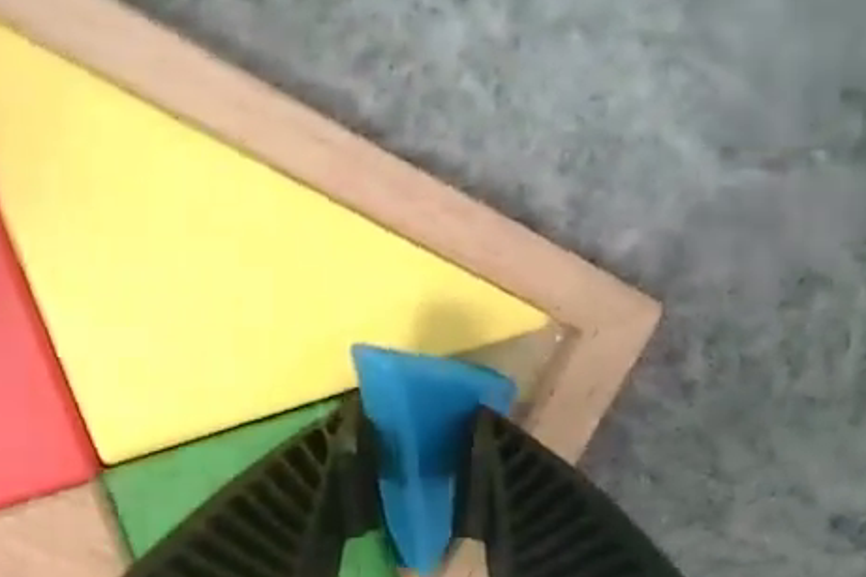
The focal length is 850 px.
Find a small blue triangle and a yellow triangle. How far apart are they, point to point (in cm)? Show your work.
Small blue triangle: pixel (421, 399), depth ≈ 11.6 cm
Yellow triangle: pixel (205, 288), depth ≈ 12.2 cm
Offset in the image plane ≈ 3.5 cm
Depth offset = 12.2 − 11.6 = 0.6 cm
Distance = √(offset in the image plane² + depth offset²) = √(3.5² + 0.6²) = 3.6 cm
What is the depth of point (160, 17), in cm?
12.1
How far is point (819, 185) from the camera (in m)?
0.131
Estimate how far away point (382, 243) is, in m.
0.122
